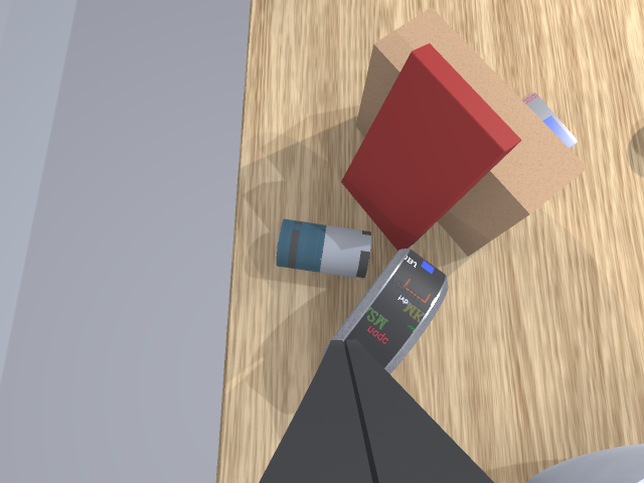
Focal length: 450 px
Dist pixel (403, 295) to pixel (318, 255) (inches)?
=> 3.0
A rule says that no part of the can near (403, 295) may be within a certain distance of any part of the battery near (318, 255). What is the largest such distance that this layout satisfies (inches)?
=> 0.3
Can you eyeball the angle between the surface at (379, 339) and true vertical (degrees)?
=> 64
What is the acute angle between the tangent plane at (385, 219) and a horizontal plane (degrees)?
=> 75
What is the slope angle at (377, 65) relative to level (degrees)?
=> 90
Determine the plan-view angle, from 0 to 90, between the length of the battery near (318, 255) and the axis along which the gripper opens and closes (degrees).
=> 9
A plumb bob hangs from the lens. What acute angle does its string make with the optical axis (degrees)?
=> 16
